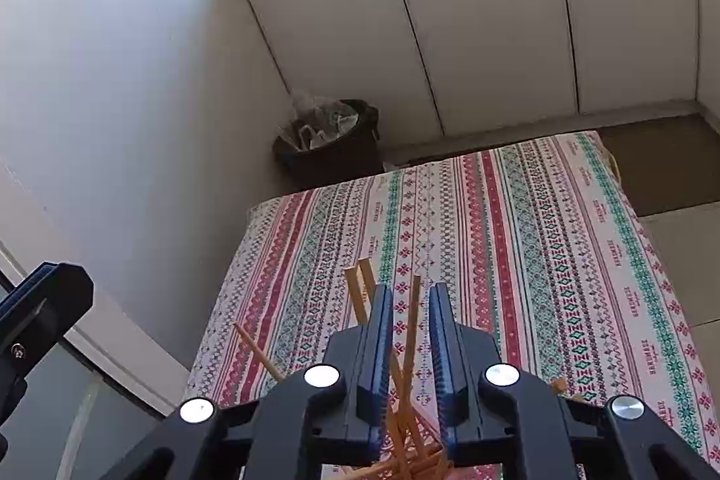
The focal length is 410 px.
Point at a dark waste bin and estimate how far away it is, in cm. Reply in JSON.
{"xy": [332, 150], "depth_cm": 93.4}
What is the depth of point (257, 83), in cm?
97.4
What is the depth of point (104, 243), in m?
0.470
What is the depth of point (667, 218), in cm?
82.0
